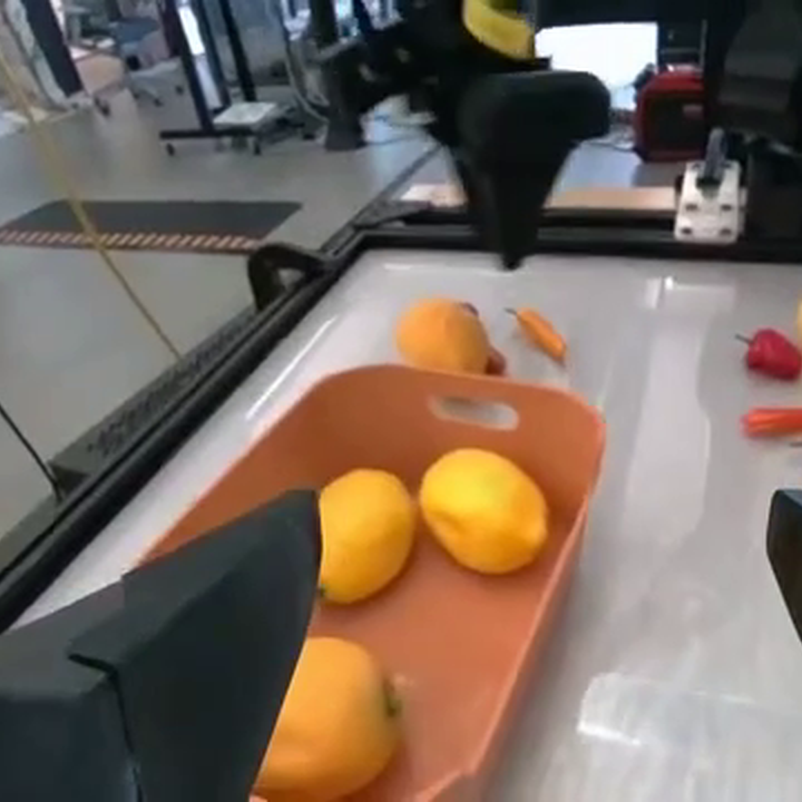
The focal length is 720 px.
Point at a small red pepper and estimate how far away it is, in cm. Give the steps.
Pixel: (771, 357)
Endpoints: (747, 345), (800, 362)
Size in pixels = sqrt((800 - 747)^2 + (362 - 345)^2) = 56 px
Real size: about 3.3 cm
Depth = focal length * real size / size in pixels = 720 * 3.3 / 56 = 42.4 cm
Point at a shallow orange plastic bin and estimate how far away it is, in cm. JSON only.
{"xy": [453, 627], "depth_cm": 32.2}
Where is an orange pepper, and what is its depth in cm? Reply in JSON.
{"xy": [538, 330], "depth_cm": 50.9}
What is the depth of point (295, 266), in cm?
62.0
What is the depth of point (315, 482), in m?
0.352
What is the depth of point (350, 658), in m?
0.259
